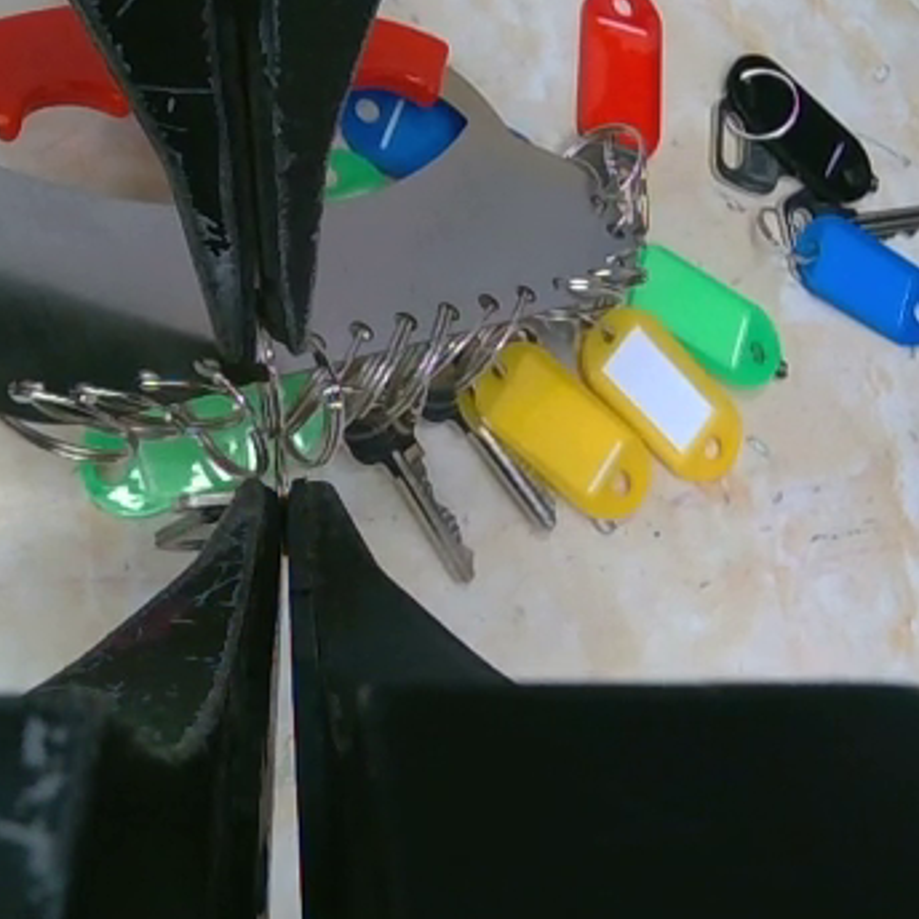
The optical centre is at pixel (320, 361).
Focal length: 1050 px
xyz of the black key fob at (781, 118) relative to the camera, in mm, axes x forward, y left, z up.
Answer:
[263, -116, 61]
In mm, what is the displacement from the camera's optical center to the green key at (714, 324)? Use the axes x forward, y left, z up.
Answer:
[245, -92, 9]
